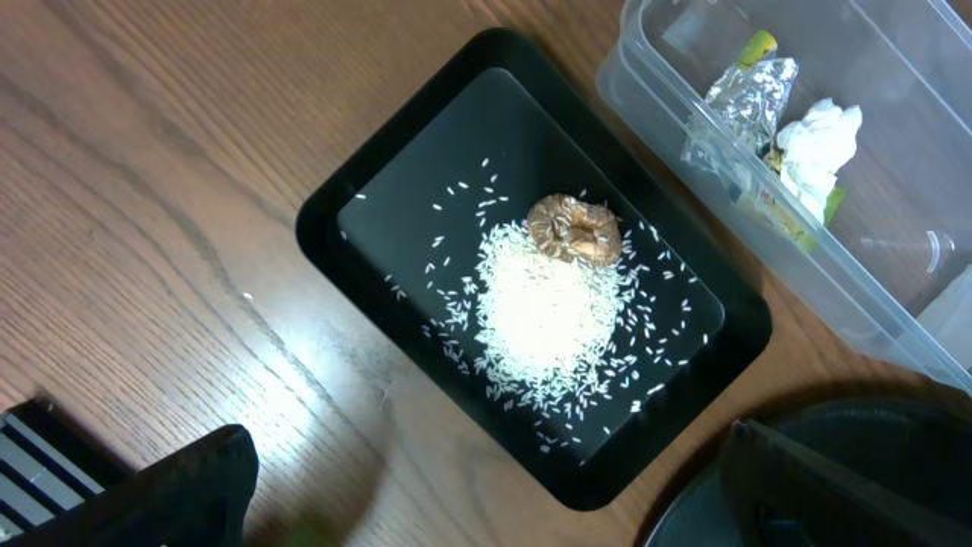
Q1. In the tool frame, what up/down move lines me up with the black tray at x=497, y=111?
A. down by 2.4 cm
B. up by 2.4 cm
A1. B. up by 2.4 cm

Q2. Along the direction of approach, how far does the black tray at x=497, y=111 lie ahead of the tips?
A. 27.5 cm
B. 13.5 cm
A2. A. 27.5 cm

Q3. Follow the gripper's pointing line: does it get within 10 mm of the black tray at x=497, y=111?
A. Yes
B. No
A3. B. No

